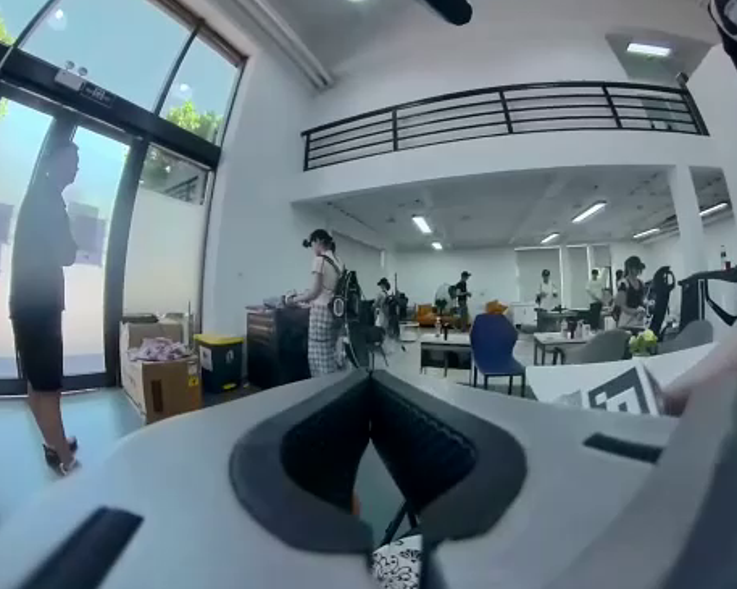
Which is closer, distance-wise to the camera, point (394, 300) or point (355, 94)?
point (355, 94)

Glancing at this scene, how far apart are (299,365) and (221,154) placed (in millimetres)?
2672

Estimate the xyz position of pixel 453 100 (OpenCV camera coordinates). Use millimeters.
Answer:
(1159, -2498, 2478)

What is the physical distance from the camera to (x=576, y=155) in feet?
6.133

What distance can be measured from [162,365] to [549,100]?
4.774 metres

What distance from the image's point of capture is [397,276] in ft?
20.703

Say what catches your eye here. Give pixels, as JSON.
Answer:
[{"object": "patterned seat", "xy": [399, 578]}]

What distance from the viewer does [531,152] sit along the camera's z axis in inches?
81.21

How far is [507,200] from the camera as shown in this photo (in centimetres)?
340.0

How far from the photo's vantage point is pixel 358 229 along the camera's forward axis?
5229 mm

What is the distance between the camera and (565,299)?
16.000 feet

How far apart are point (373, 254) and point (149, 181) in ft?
15.773

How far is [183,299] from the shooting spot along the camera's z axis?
229.7 cm

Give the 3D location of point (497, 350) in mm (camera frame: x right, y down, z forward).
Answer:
(1067, 494, 1914)

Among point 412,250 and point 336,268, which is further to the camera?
point 412,250

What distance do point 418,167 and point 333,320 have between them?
6.550 feet

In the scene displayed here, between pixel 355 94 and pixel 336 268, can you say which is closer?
pixel 336 268

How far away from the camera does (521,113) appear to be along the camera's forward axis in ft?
7.177
